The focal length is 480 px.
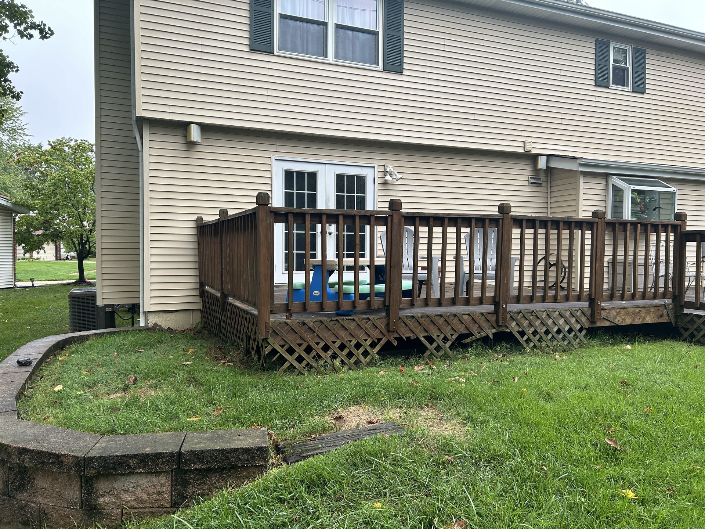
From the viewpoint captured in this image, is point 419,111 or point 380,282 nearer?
point 380,282

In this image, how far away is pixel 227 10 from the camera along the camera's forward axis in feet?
22.0

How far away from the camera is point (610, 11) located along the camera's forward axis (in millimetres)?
8656

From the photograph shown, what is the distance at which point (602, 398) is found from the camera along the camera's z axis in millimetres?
3299

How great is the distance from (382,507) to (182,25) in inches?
261

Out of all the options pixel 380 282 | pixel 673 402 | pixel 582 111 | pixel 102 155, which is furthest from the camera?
pixel 582 111

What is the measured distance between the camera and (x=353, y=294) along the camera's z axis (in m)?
5.00

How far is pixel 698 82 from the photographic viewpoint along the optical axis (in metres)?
10.1

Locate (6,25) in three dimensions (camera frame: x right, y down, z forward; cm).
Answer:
(-737, -508, 1019)

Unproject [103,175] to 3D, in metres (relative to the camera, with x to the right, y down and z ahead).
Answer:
(-3.85, -1.38, 7.40)

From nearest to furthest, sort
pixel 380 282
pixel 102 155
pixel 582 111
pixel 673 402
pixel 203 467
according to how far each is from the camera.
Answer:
pixel 203 467
pixel 673 402
pixel 380 282
pixel 102 155
pixel 582 111

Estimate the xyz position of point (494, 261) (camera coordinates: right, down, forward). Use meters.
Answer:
(1.65, -0.04, 5.57)

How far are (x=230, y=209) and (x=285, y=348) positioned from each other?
329 cm

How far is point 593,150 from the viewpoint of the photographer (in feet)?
29.9

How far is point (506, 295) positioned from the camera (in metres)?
5.10

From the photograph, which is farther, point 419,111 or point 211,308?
point 419,111

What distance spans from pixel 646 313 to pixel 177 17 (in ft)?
23.7

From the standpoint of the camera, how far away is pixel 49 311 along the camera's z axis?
10.5 metres

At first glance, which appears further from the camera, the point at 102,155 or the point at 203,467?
the point at 102,155

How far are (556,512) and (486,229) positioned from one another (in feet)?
11.0

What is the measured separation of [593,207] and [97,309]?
877 cm

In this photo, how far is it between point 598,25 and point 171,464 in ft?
33.1

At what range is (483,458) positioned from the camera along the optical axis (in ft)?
8.05
